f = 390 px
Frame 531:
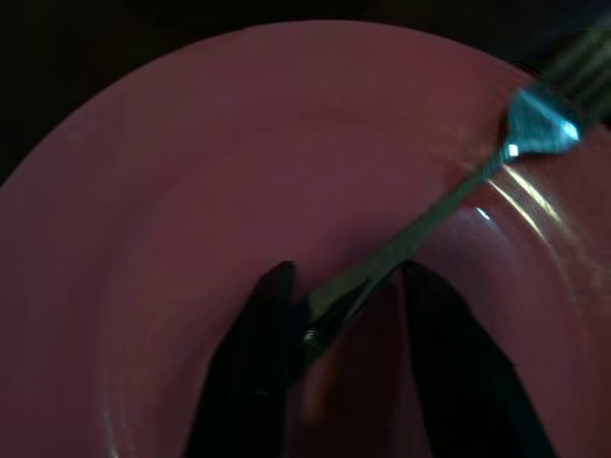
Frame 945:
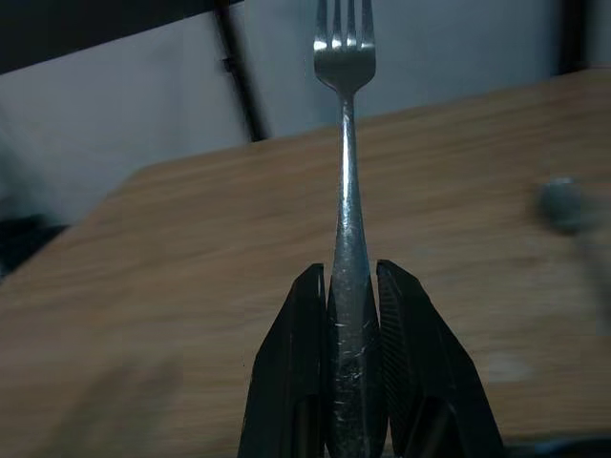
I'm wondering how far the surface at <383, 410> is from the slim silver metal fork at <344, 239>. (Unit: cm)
4.4 centimetres
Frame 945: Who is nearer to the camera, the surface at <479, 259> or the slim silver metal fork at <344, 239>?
the slim silver metal fork at <344, 239>
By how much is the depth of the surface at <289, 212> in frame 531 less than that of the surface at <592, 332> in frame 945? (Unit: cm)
7.6 centimetres
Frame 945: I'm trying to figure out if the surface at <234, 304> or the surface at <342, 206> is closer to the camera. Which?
the surface at <342, 206>
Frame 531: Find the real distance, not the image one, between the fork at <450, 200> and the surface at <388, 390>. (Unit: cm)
5.8 centimetres
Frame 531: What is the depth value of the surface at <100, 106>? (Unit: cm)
10.7 centimetres
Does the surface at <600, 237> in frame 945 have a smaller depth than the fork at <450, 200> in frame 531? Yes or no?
no
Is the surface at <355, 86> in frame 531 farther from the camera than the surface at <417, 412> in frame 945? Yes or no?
yes
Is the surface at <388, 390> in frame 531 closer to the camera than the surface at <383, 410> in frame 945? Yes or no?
no
